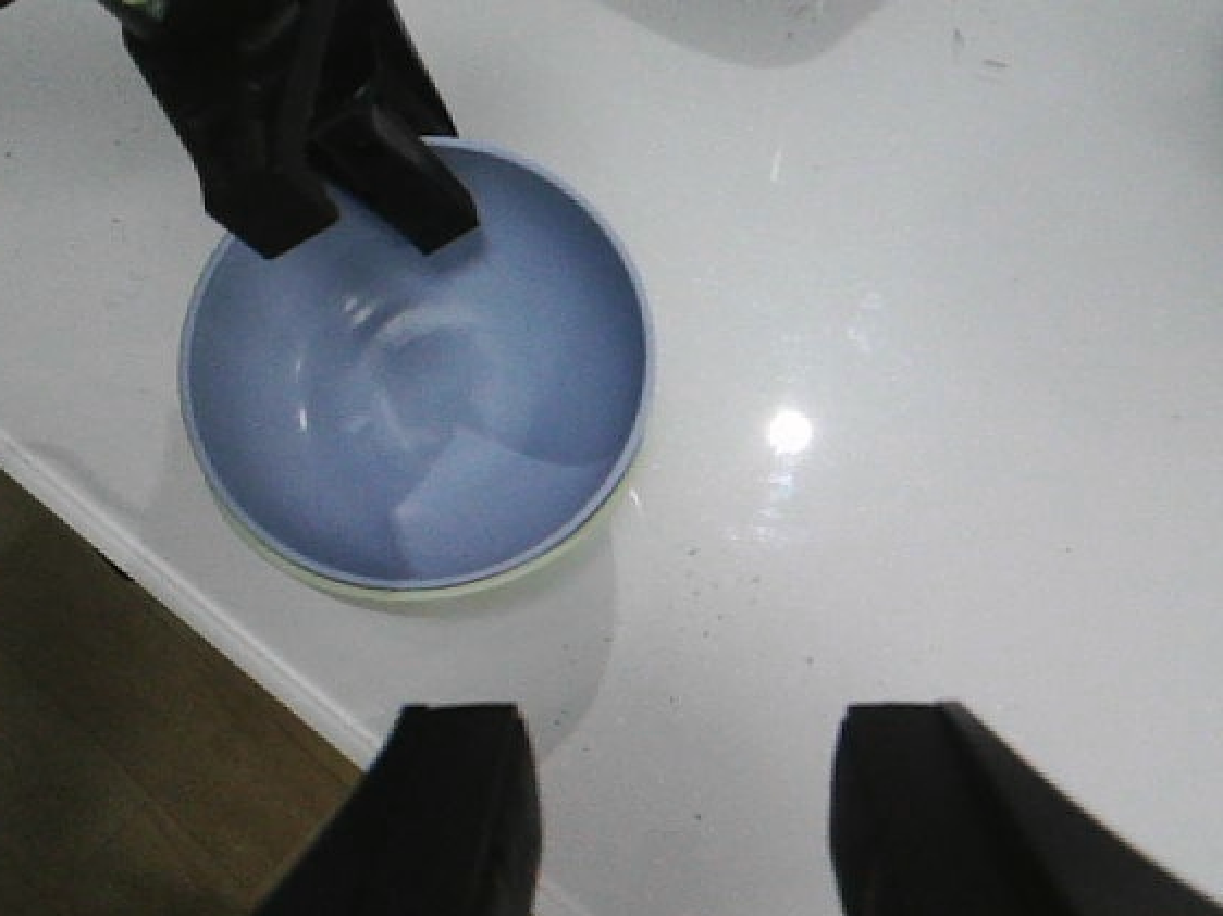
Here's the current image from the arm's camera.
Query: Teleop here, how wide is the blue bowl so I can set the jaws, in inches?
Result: 5.3
